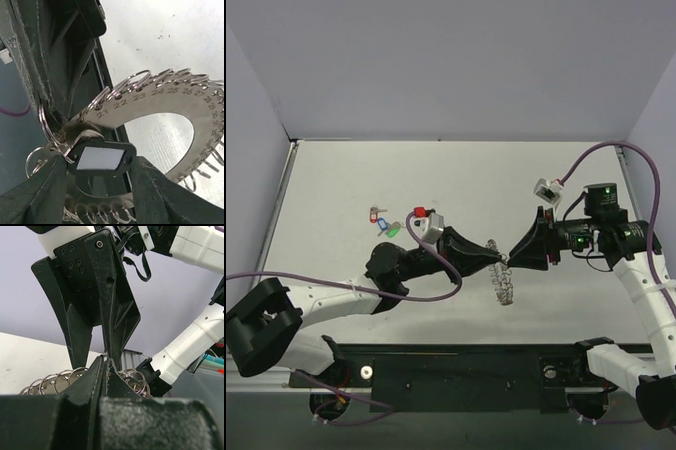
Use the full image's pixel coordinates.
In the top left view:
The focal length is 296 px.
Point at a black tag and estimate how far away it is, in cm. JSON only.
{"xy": [100, 159], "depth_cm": 15.3}
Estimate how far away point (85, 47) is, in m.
0.188
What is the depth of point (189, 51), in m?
0.457
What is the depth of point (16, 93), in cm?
67.4
